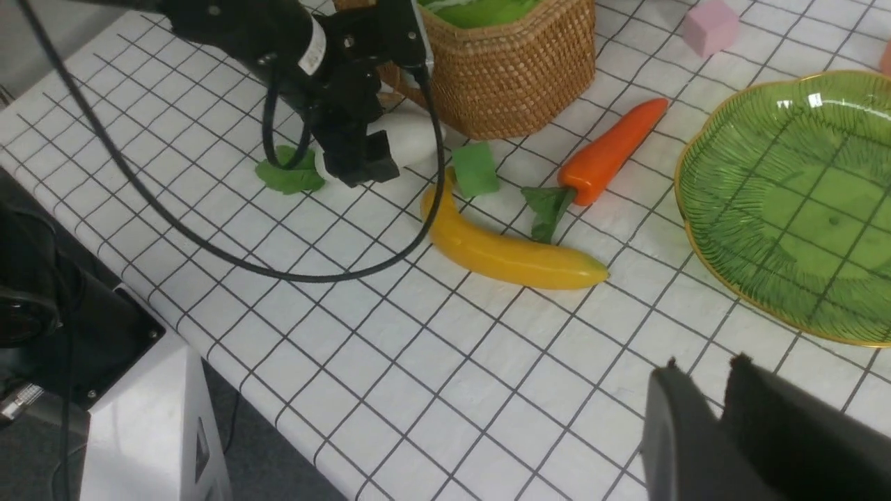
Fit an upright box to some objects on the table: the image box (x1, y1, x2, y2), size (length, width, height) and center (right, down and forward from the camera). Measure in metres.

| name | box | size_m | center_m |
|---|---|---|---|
| orange carrot | [558, 98, 668, 206] | [0.133, 0.034, 0.035] | [0.154, -0.090, 0.561] |
| green cube | [452, 142, 500, 198] | [0.037, 0.036, 0.033] | [0.028, -0.073, 0.583] |

